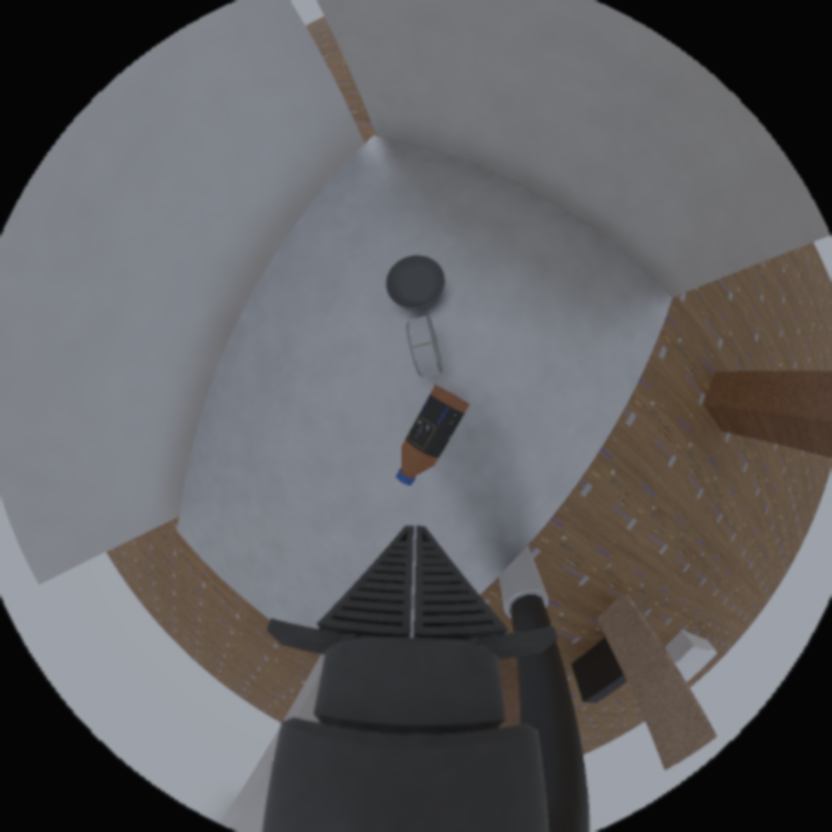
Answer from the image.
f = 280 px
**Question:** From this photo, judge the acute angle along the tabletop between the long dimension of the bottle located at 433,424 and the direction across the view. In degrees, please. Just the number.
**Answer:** 61

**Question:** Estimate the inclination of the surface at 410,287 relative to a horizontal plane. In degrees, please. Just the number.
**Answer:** 1

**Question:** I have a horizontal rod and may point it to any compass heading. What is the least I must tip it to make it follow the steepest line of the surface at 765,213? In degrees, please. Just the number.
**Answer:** 90

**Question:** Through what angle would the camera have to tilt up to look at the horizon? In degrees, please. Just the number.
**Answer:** 80

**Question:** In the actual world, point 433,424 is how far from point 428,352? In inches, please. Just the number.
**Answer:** 3.8

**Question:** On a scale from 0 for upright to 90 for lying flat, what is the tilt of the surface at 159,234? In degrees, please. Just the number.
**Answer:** 0

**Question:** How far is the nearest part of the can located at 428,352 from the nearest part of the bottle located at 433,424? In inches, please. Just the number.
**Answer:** 0.5

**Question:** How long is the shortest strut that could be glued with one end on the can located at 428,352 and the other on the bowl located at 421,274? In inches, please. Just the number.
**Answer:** 1.0

